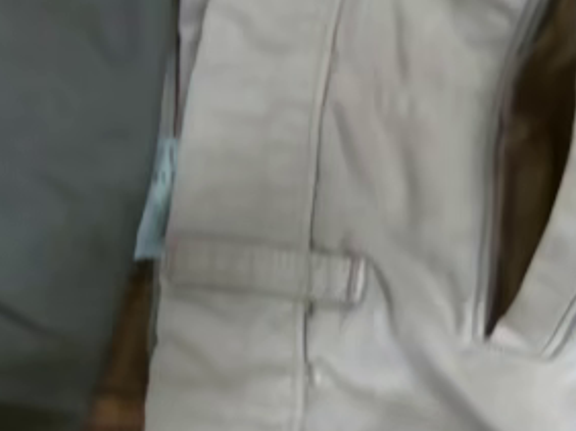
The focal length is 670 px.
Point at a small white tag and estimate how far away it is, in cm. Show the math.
Pixel: (152, 227)
Edge pixels: (147, 257), (165, 138)
Size in pixels = sqrt((165 - 147)**2 + (257 - 138)**2) = 120 px
Real size ~ 3.5 cm
Depth = focal length * real size / size in pixels = 670 * 3.5 / 120 = 19.5 cm
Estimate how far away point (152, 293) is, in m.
0.213
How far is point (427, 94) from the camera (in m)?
0.205
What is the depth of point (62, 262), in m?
0.179
